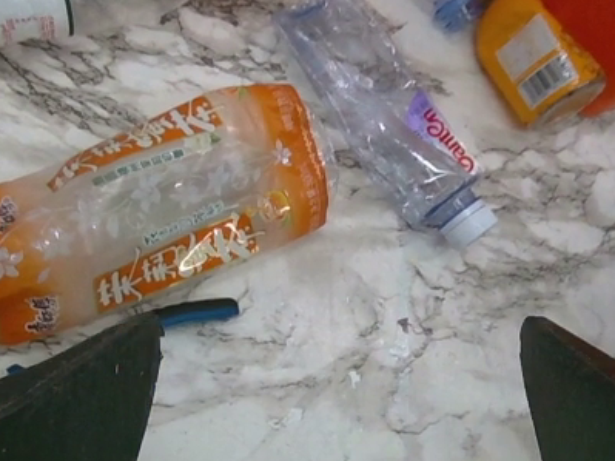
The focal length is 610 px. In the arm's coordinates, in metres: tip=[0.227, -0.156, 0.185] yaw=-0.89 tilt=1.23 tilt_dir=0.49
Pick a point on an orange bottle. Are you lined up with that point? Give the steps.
Orange bottle: pixel (544, 76)
Where the gripper would land if lowered vertically: (183, 389)
Error right in the picture ≈ 0.208 m
Error up in the picture ≈ 0.209 m
Picture right, in the arm's axes = (cos(yaw), sin(yaw)) = (cos(-0.89), sin(-0.89)) = (0.629, -0.777)
Picture up, in the arm's axes = (-sin(yaw), cos(yaw)) = (0.777, 0.629)
Move = error right × picture right + error up × picture up = 0.208 × (0.629, -0.777) + 0.209 × (0.777, 0.629) = (0.293, -0.030) m
New position = tip + move = (0.227, -0.156) + (0.293, -0.030) = (0.520, -0.186) m
Distance to move = √(0.293² + (-0.030)²) = 0.295 m
Lined up (within 0.02 m)? 0.295 ≥ 0.02, so no
